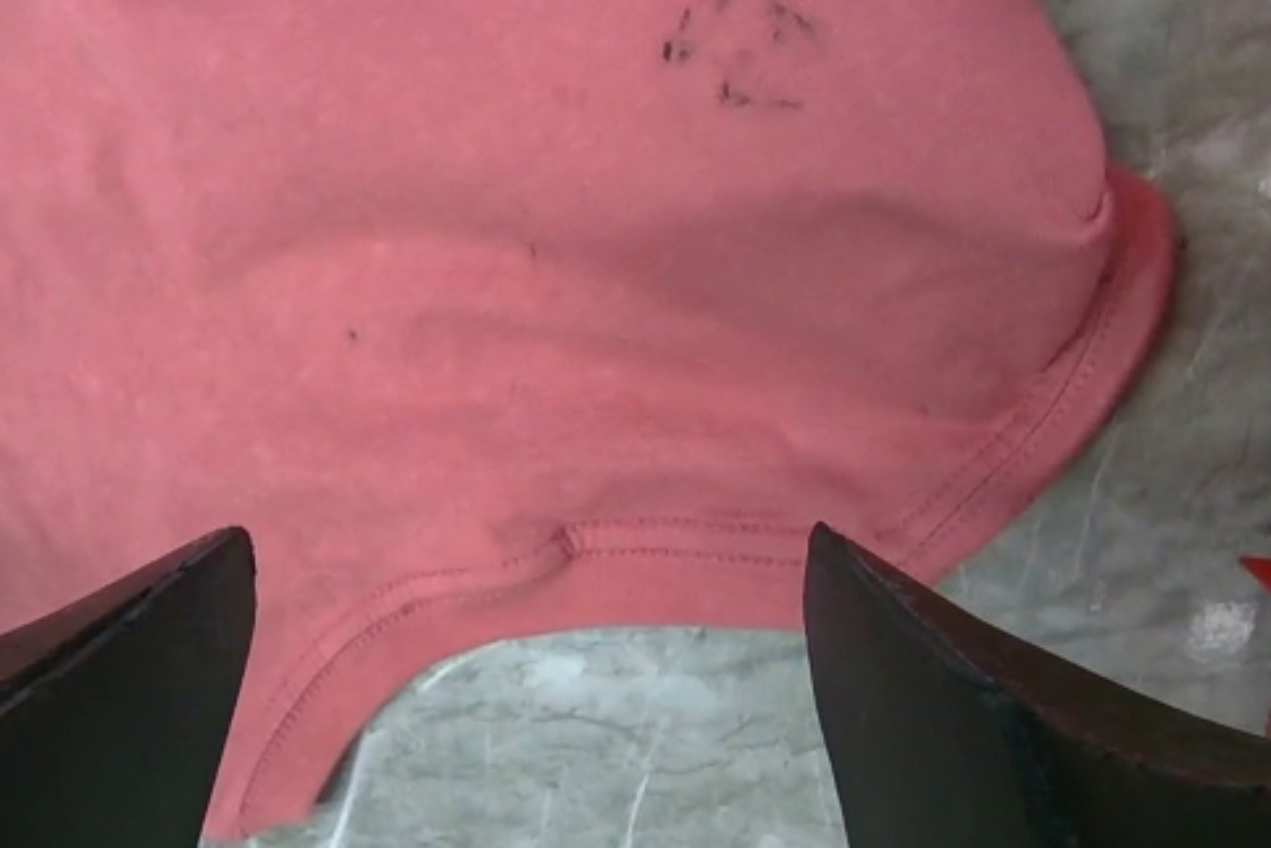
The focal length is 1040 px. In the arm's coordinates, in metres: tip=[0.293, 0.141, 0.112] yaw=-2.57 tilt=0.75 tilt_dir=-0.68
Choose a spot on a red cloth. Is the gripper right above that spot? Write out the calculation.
Red cloth: pixel (519, 209)
Where the gripper would land: (665, 437)
Offset right in the picture ≈ -0.027 m
Offset up in the picture ≈ 0.052 m
Picture right, in the arm's axes = (cos(yaw), sin(yaw)) = (cos(-2.57), sin(-2.57)) = (-0.841, -0.541)
Picture up, in the arm's axes = (-sin(yaw), cos(yaw)) = (0.541, -0.841)
Move = offset right × picture right + offset up × picture up = -0.027 × (-0.841, -0.541) + 0.052 × (0.541, -0.841) = (0.051, -0.029) m
New position = tip + move = (0.293, 0.141) + (0.051, -0.029) = (0.344, 0.112) m
Length of the move = √(0.051² + (-0.029)²) = 0.059 m
Lined up (within 0.02 m)? 0.059 ≥ 0.02, so no
